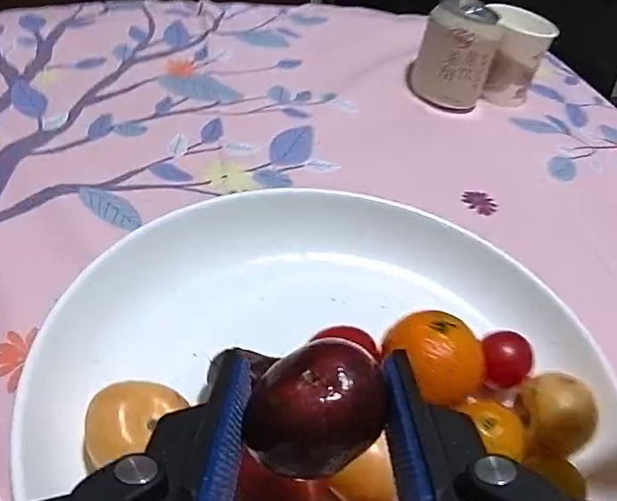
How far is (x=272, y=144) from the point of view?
1.212 ft

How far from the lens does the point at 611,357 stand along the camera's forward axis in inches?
11.16

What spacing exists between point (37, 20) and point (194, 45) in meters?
0.166

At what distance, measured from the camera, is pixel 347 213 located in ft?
0.928

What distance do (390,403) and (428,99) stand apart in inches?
15.78

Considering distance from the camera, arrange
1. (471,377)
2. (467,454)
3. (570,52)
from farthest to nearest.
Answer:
(570,52)
(471,377)
(467,454)

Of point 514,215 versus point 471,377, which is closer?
point 471,377

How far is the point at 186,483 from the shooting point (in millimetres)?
78

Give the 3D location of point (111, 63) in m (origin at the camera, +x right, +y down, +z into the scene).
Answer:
(-0.163, -0.152, 0.412)

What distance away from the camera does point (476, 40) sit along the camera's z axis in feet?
1.359

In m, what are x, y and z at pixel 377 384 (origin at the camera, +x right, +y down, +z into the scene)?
(0.014, 0.027, 0.108)

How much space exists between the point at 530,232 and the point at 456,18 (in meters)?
0.189

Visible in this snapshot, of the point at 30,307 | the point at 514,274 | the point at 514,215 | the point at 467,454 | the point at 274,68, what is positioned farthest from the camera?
the point at 274,68

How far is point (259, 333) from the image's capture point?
24.7cm

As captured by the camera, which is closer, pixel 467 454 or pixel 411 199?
pixel 467 454

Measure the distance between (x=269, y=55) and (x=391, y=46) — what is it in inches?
5.52

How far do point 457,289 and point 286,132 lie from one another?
176 millimetres

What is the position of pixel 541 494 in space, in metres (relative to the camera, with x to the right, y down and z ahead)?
(0.034, 0.036, 0.070)

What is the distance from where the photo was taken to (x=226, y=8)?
51.8 cm

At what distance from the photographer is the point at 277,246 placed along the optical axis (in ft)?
0.894

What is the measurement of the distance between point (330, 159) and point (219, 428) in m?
0.297

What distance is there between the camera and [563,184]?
408 millimetres
